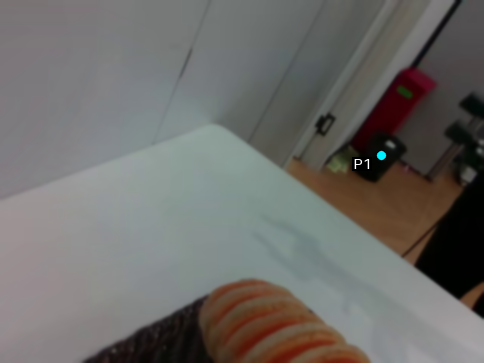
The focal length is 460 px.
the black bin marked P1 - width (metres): 0.17
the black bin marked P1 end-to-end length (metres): 0.29
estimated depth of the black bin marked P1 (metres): 2.55
